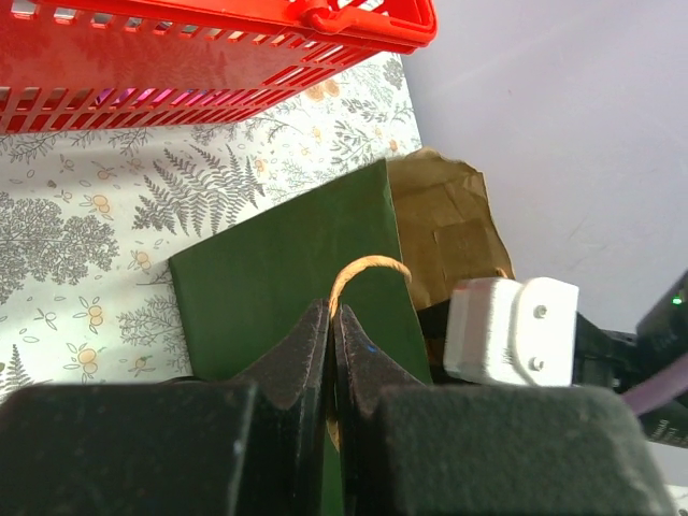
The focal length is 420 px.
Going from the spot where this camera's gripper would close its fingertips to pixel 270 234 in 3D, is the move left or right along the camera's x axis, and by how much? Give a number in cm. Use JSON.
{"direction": "left", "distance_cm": 3.8}

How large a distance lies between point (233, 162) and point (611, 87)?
20.92 inches

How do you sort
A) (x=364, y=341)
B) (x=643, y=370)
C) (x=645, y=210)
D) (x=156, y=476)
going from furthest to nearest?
1. (x=645, y=210)
2. (x=643, y=370)
3. (x=364, y=341)
4. (x=156, y=476)

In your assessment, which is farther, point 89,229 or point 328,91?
point 328,91

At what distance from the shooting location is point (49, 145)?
13.54 inches

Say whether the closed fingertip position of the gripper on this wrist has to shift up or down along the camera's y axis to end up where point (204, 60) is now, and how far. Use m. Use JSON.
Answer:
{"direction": "up", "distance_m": 0.149}

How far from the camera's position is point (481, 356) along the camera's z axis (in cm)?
15.8

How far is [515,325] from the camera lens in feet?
0.52

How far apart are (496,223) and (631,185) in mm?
202

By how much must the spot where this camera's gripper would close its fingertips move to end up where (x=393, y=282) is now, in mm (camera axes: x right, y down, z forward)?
(29, -8, 54)

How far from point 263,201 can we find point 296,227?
10.38 inches

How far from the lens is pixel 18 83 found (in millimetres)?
236

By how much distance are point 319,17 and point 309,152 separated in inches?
12.66

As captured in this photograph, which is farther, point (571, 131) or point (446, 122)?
point (446, 122)

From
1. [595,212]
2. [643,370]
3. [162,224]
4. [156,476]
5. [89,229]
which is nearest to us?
[156,476]

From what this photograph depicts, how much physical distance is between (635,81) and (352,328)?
0.66 meters

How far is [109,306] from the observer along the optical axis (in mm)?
354

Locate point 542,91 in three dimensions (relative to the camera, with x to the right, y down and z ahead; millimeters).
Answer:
(320, -263, 646)

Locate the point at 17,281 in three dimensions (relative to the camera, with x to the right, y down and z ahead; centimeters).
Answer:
(-24.0, 1.4, 31.4)

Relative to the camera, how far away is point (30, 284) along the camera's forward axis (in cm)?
31.9

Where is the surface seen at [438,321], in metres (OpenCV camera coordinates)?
(0.059, 0.035, 0.245)

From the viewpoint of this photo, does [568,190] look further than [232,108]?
Yes

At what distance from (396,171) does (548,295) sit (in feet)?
0.50

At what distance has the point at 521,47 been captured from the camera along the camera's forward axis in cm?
65.5

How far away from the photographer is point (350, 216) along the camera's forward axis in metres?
0.21

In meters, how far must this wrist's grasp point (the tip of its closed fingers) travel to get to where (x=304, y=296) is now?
0.09

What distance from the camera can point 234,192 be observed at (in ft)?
1.51
